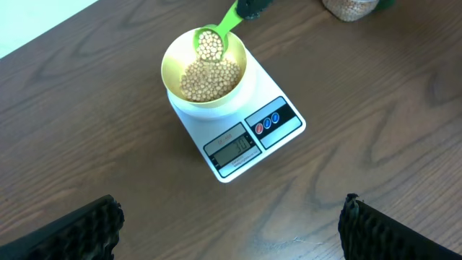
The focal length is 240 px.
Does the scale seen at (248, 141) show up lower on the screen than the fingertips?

no

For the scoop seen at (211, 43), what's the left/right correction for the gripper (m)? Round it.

0.03 meters to the left

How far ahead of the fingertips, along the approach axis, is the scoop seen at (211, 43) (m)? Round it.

0.26 meters

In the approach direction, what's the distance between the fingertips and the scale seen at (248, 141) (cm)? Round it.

23 centimeters

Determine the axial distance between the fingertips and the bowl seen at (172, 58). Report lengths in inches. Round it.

11 inches

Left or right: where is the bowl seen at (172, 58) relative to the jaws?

left

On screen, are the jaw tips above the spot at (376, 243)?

yes

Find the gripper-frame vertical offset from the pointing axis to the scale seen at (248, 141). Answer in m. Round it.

0.09 meters down

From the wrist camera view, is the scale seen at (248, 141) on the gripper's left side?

no

